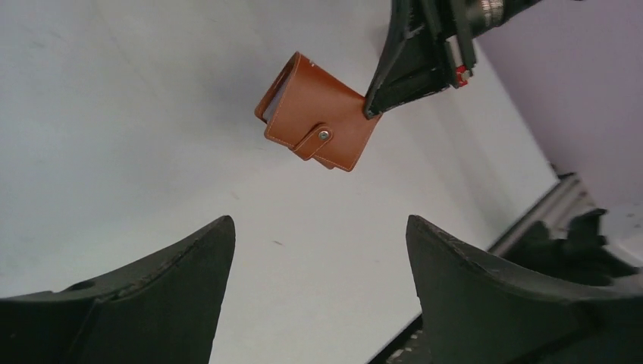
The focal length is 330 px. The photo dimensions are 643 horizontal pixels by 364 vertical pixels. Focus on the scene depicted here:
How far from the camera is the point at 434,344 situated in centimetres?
11.2

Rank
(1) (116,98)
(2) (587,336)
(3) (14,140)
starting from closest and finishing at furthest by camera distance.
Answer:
(2) (587,336) → (3) (14,140) → (1) (116,98)

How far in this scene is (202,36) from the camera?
0.402m

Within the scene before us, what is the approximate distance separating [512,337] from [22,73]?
0.422 metres

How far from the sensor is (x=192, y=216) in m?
0.333

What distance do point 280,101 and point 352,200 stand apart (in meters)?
0.188

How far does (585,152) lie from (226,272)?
2.677ft

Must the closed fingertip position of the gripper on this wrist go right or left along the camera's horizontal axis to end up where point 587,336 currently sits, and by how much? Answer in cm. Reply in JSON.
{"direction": "right", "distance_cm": 4.3}

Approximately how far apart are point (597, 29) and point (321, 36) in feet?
1.720

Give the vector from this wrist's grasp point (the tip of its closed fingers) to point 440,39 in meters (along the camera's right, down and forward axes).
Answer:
(0.097, -0.135, 0.115)

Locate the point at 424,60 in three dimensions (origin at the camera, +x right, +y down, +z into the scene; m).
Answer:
(0.090, -0.109, 0.288)

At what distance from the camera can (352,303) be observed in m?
0.385

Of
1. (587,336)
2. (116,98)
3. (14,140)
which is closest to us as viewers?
(587,336)

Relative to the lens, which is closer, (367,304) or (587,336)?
(587,336)

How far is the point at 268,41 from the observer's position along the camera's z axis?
1.463 feet

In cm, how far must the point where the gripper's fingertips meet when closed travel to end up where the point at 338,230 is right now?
26.1

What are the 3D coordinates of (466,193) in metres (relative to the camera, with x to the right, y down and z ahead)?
(0.236, 0.017, 0.534)

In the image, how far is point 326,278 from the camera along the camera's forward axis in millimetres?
379

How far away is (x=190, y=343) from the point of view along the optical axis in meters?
0.100

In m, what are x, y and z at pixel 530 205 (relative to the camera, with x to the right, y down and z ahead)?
(0.389, 0.041, 0.608)

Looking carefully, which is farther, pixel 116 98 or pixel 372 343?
pixel 372 343

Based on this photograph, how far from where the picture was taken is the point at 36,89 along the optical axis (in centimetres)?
30.5

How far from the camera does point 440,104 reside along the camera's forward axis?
0.577 m

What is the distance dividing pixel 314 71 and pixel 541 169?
1.939 ft

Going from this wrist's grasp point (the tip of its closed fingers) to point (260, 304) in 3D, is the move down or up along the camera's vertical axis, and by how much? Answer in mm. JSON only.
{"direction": "down", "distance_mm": 108}

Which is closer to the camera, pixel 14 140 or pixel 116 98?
pixel 14 140

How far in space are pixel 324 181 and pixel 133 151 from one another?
217 millimetres
